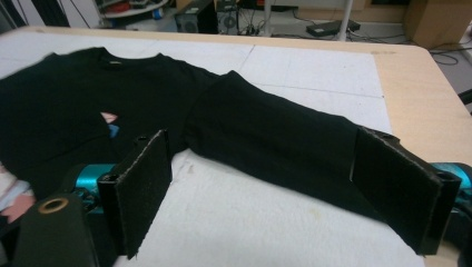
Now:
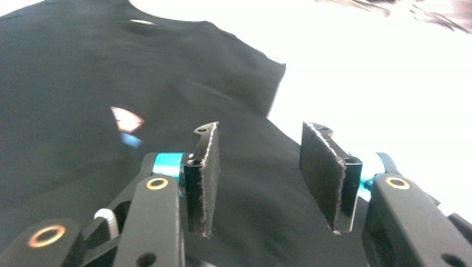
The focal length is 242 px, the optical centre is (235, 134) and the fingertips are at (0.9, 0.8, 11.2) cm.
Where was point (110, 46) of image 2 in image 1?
[93, 80]
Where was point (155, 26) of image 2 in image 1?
[124, 64]
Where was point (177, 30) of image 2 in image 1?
[140, 64]
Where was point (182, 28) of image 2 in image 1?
[143, 62]
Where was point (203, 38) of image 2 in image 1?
[160, 66]
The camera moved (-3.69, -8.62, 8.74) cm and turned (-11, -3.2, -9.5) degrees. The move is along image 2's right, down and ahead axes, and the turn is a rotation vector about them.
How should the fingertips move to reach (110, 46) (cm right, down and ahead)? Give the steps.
In image 1: (93, 80)
Lens distortion: small
Corrected for the turn = (93, 80) rotated by (11, 3.2, 9.5) degrees = (116, 8)
Shift in y = 8 - 46 = -38 px
Pixels from centre = 8 - 134 = -126 px
Depth = (focal length * move down - pixels from centre * move ahead) / shift = (242 * (-8.62) - (-126) * 8.74) / (-38) = (-2086.04 - (-1101.24)) / (-38) = -984.8 / (-38) = 25.9 cm
Right of the camera = (x - centre x) * depth / focal length = (110 - 235) * 25.9 / 242 = -13.4 cm
Down from the camera = (y - centre y) * depth / focal length = (46 - 134) * 25.9 / 242 = -9.4 cm
From the fingertips = (right, down, depth) - fingertips = (-13.4, -9.4, 25.9) - (0.9, 0.8, 11.2) = (-14.3, -10.2, 14.7) cm
Between the fingers? no
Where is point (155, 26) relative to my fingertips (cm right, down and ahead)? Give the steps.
In image 1: (124, 64)
Lens distortion: small
Corrected for the turn = (124, 64) rotated by (11, 3.2, 9.5) degrees = (149, -5)
Shift in y = -5 - 26 = -31 px
Pixels from centre = -5 - 134 = -139 px
Depth = (focal length * move down - pixels from centre * move ahead) / shift = (242 * (-8.62) - (-139) * 8.74) / (-31) = (-2086.04 - (-1214.86)) / (-31) = -871.18 / (-31) = 28.1 cm
Right of the camera = (x - centre x) * depth / focal length = (155 - 235) * 28.1 / 242 = -9.3 cm
Down from the camera = (y - centre y) * depth / focal length = (26 - 134) * 28.1 / 242 = -12.5 cm
From the fingertips = (right, down, depth) - fingertips = (-9.3, -12.5, 28.1) - (0.9, 0.8, 11.2) = (-10.2, -13.3, 16.9) cm
Between the fingers? no
